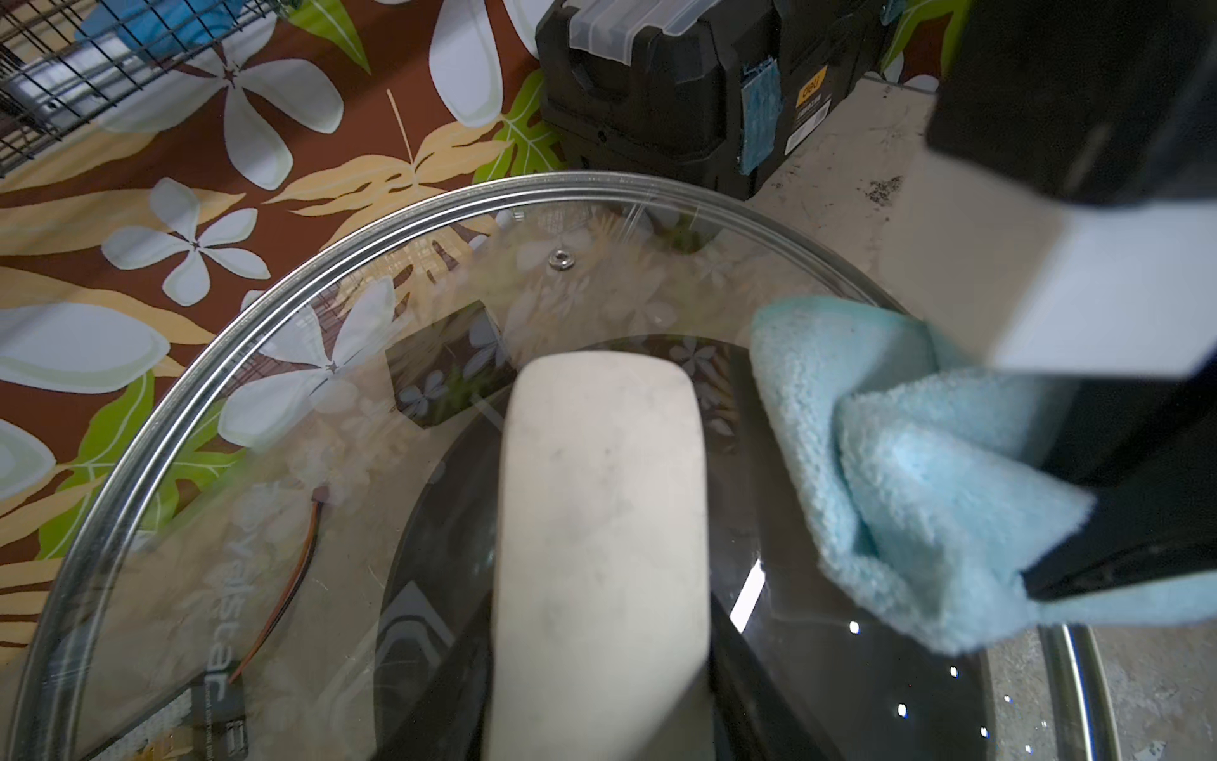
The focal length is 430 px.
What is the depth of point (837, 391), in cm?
12.4
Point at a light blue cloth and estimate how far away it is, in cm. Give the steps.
Location: (914, 439)
Edges: (831, 578), (1070, 400)
Size in pixels = sqrt((1070 - 831)**2 + (578 - 400)**2) = 298 px
True size ~ 7.3 cm
Depth = focal length * true size / size in pixels = 430 * 7.3 / 298 = 10.5 cm
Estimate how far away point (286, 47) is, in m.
0.332
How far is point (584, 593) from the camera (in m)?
0.071
